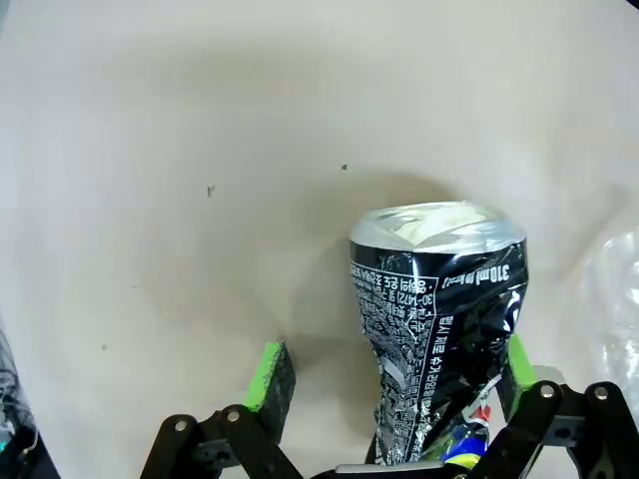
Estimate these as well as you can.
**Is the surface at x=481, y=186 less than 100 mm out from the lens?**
nope

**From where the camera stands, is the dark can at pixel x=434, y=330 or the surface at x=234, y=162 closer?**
the dark can at pixel x=434, y=330

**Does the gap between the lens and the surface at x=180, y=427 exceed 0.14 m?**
nope

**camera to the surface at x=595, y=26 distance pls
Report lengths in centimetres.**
11.8 cm

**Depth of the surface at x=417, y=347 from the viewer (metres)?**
0.102 m

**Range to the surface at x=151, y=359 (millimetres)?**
157 mm

